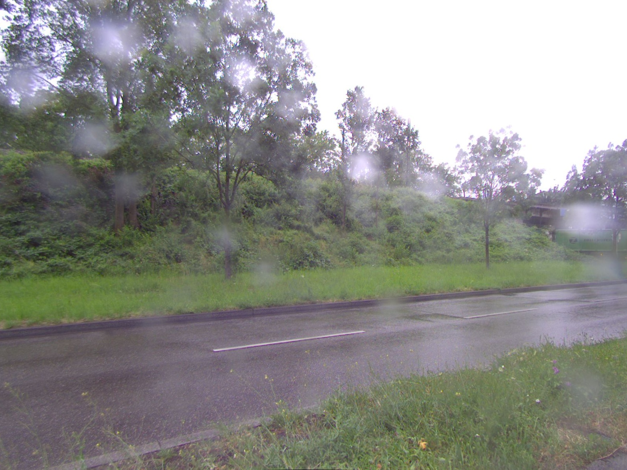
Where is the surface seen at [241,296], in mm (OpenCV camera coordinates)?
(-1888, 1565, 10144)

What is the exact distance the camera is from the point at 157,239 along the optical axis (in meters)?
16.4

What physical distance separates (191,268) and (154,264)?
141cm

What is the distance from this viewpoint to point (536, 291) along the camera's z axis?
16565 millimetres

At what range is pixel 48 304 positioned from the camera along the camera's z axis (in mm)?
8258

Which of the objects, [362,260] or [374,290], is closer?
[374,290]

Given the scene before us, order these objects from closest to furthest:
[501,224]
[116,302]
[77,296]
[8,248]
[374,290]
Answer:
[116,302] → [77,296] → [374,290] → [8,248] → [501,224]

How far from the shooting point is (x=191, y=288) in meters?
11.8

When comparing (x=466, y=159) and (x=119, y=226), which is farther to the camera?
(x=466, y=159)

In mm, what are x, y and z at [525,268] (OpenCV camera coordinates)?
(11478, 1759, 20925)

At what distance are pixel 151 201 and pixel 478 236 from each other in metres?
23.5

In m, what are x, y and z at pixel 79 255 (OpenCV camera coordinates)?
(-9.01, 0.74, 14.80)

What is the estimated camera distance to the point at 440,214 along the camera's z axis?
31575mm

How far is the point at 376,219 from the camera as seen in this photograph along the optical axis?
26.5 metres

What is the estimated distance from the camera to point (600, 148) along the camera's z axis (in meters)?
28.8

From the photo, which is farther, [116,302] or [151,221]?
[151,221]

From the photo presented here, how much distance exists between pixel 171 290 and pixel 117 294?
1.47m

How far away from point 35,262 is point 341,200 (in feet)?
51.5

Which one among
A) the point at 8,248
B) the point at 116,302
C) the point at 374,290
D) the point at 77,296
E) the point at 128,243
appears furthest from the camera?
the point at 128,243

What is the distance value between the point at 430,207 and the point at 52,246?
2720 centimetres

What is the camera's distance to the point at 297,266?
54.8ft

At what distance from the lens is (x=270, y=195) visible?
78.7ft

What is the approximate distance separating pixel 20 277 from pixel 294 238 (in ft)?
35.4
